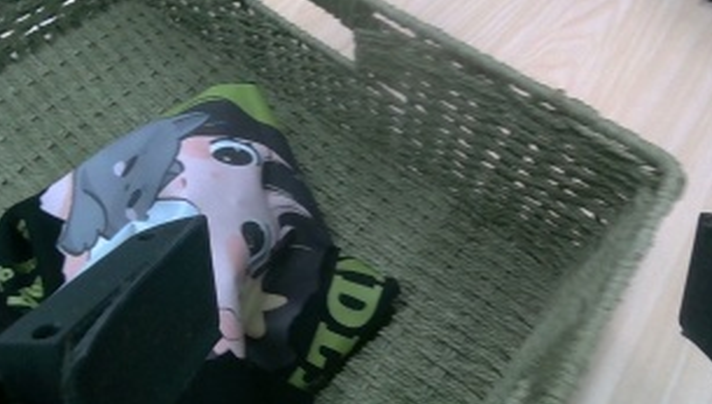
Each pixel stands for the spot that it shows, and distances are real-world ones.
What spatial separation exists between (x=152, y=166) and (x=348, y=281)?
102 mm

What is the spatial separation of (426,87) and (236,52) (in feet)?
0.534

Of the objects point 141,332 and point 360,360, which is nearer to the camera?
point 141,332

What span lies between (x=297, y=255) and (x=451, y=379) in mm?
99

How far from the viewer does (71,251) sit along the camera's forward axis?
227 millimetres

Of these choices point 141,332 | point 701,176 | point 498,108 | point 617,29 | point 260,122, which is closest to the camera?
point 141,332

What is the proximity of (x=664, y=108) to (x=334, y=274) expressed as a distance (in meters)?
0.277

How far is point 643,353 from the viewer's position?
0.261 metres

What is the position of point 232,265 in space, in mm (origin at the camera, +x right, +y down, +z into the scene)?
(-45, 23, 192)

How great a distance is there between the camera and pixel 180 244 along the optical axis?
0.083 metres

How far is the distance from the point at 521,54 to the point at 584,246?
194mm

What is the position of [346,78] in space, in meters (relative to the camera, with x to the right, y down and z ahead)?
(-0.005, -0.066, 0.274)

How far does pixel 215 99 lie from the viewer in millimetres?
262

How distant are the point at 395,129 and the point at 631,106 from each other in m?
0.193

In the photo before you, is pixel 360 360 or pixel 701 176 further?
pixel 701 176

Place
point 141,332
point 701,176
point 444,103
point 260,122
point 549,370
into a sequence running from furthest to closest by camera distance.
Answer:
1. point 701,176
2. point 260,122
3. point 444,103
4. point 549,370
5. point 141,332

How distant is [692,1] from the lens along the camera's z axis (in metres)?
0.417

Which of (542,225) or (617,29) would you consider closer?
(542,225)

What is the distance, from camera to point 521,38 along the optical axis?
1.262 feet

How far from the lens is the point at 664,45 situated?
1.270 feet

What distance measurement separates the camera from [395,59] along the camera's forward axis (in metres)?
0.234

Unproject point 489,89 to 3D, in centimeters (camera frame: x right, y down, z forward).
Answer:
(5.6, -4.7, 20.8)

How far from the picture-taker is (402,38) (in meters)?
0.220
